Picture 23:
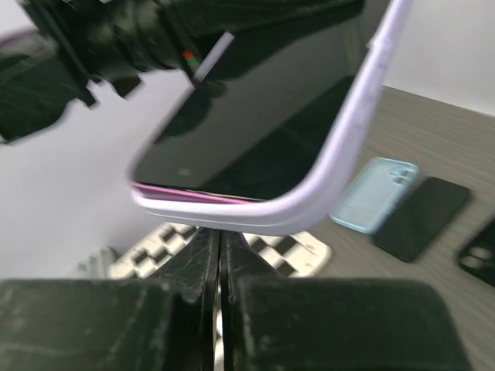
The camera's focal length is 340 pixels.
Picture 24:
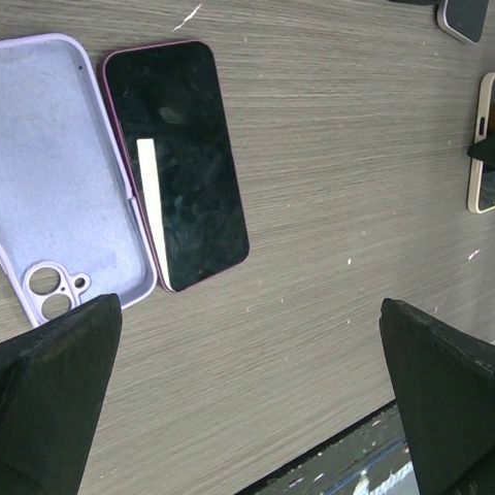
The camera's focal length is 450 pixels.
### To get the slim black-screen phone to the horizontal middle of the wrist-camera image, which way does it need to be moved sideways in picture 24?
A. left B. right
B. right

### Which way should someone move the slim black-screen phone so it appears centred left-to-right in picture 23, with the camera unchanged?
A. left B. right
A. left

